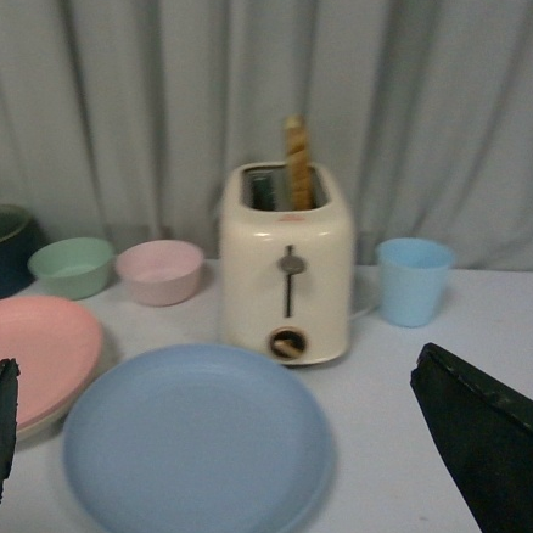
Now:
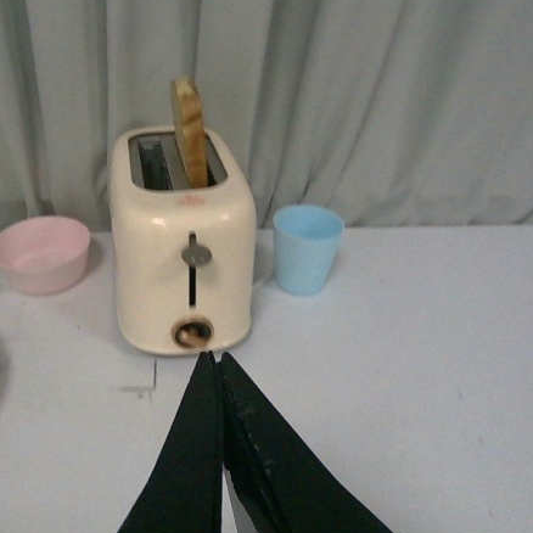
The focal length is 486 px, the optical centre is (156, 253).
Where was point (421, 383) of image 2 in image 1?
out of view
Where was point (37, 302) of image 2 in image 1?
[151, 311]
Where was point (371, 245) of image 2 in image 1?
[492, 287]
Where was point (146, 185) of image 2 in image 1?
[253, 207]
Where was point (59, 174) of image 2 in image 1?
[180, 202]
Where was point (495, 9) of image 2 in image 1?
out of view
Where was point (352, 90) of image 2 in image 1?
[464, 128]
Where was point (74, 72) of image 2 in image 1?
[199, 114]
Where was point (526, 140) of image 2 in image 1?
out of view
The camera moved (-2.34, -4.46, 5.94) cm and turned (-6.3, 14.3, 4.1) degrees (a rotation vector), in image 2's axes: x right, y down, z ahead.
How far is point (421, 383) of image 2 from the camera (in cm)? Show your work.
In image 1: out of view, so can't triangulate
Estimated depth ≈ 45.8 cm
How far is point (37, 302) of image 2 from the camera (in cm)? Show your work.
In image 1: (151, 311)
Lens distortion: small
Without the rotation = (151, 311) rotated by (6.3, -14.3, -4.1) degrees = (30, 263)
Shift in y = 263 - 302 = -39 px
Pixels from centre = 263 - 253 = 10 px
Depth = (focal length × move down - pixels from centre × move ahead) / shift = (486 × (-4.46) - 10 × 5.94) / (-39) = (-2167.56 - 59.4) / (-39) = -2226.96 / (-39) = 57.1 cm
